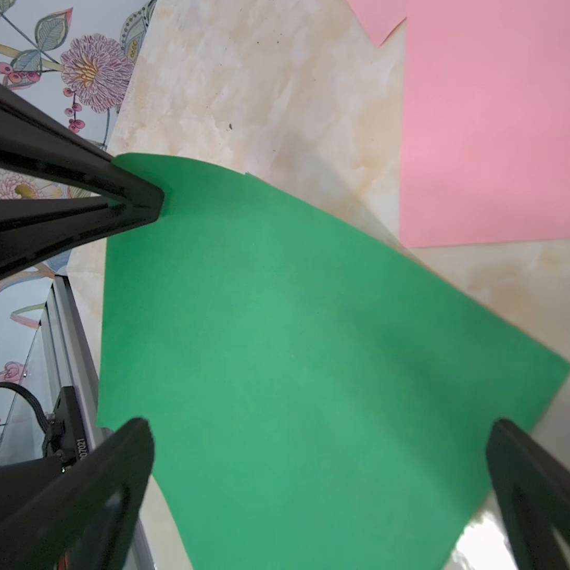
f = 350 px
TCP approach offset of the green paper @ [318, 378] ... 1.9 in
